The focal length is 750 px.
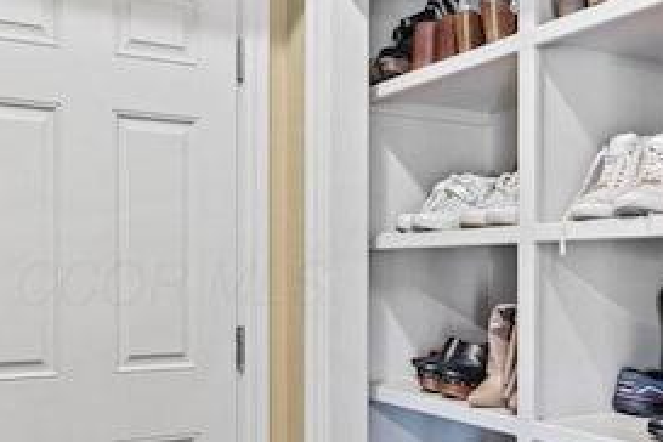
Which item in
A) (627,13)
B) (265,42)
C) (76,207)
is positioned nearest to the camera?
(627,13)

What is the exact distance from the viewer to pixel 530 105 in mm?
1504

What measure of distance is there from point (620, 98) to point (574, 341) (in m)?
0.49

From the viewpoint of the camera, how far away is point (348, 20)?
73.5 inches

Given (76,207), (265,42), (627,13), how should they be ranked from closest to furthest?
(627,13)
(76,207)
(265,42)

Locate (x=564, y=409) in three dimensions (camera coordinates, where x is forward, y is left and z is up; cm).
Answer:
(150, -42, -36)

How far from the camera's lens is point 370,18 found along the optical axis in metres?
2.05

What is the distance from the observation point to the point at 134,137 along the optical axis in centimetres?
170

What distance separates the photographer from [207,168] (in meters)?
1.80

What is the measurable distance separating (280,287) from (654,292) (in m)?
0.79

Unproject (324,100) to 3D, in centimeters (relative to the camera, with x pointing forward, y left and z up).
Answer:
(182, 3, 28)

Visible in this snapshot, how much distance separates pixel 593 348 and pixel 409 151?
70 centimetres

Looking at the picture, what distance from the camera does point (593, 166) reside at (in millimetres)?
1526

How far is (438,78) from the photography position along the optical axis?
1751 millimetres

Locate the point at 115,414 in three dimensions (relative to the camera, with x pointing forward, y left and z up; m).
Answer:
(1.62, 0.49, -0.44)

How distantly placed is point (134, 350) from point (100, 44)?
2.32ft

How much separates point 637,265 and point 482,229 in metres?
0.31

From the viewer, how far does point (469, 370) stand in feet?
5.64

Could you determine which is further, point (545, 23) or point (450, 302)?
point (450, 302)

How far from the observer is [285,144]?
1.92 metres

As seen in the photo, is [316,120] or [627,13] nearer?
[627,13]

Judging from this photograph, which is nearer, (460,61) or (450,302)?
(460,61)

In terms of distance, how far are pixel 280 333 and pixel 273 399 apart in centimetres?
17
